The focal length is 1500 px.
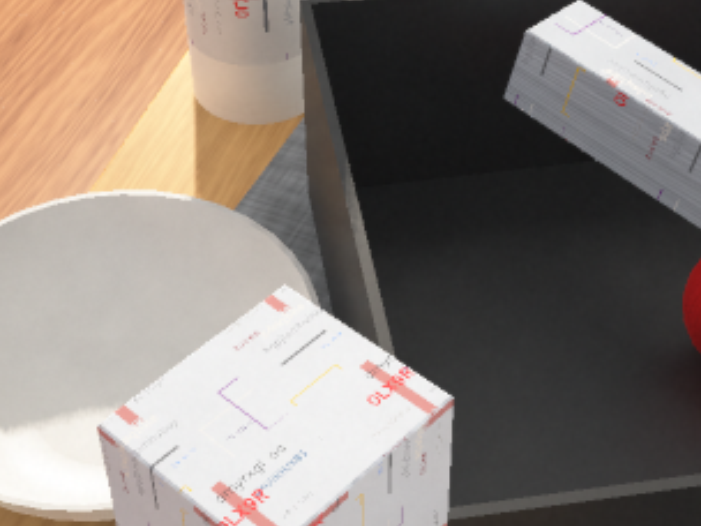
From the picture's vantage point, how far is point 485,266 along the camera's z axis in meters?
0.736

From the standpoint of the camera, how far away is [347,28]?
0.708 metres

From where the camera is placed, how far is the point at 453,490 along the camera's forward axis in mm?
639

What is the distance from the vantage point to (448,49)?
0.726 meters

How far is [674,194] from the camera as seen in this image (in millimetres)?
647

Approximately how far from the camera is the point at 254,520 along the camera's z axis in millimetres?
388

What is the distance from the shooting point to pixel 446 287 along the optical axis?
726mm
